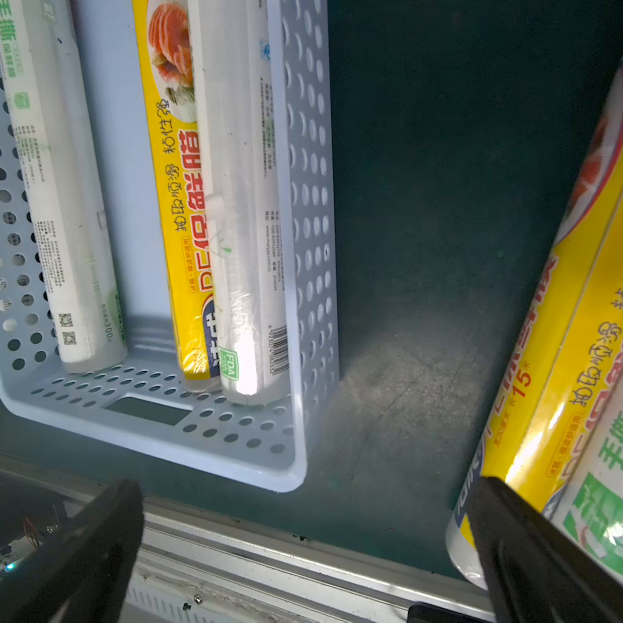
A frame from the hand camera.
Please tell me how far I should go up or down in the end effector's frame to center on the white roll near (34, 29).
up 0.137 m
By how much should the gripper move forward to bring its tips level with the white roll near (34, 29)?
0.211 m
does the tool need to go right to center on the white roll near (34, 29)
no
